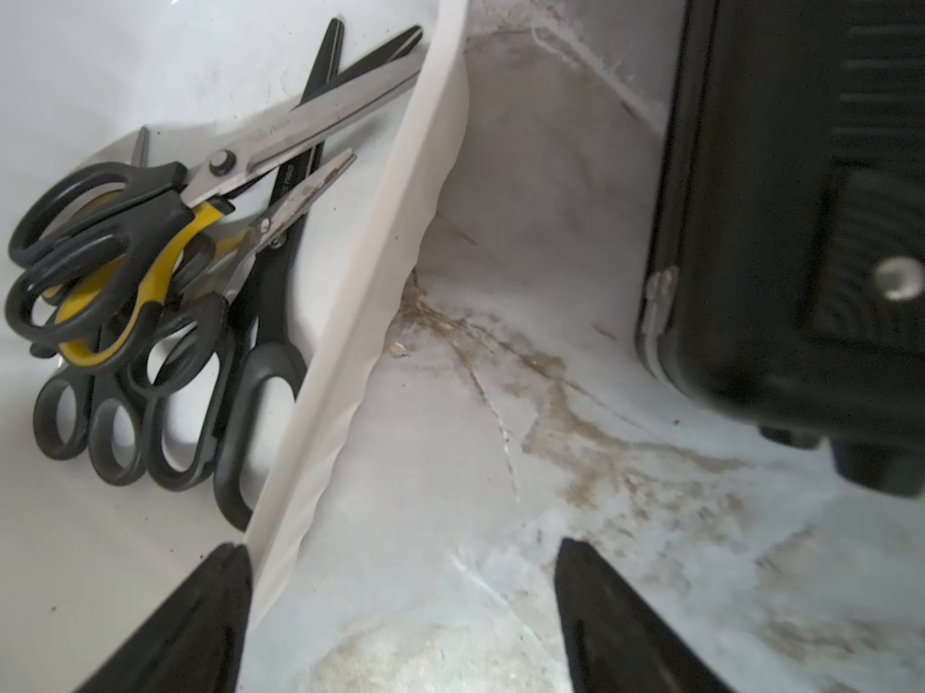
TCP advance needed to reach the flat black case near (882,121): 13 millimetres
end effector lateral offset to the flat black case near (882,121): right 74 millimetres
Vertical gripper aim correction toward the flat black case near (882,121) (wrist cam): up
